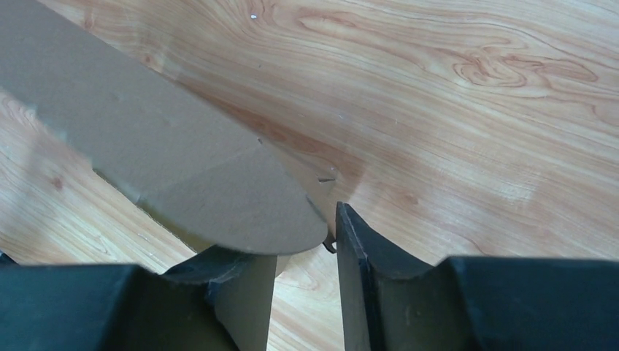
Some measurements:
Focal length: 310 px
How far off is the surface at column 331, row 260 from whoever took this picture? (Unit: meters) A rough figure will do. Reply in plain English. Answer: Looking through the camera, the surface at column 331, row 260 is about 0.25 meters away.
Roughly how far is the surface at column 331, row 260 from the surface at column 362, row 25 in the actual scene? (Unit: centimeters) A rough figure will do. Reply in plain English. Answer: The distance separating the surface at column 331, row 260 and the surface at column 362, row 25 is roughly 18 centimeters.
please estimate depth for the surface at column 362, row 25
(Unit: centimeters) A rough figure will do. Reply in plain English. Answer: Relative to the camera, the surface at column 362, row 25 sits at a depth of 24 centimeters.
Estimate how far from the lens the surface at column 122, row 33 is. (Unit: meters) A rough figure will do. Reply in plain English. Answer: Measured from the camera, the surface at column 122, row 33 is 0.31 meters away.
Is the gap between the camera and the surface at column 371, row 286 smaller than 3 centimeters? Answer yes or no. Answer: No
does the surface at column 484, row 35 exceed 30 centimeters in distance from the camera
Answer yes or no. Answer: No
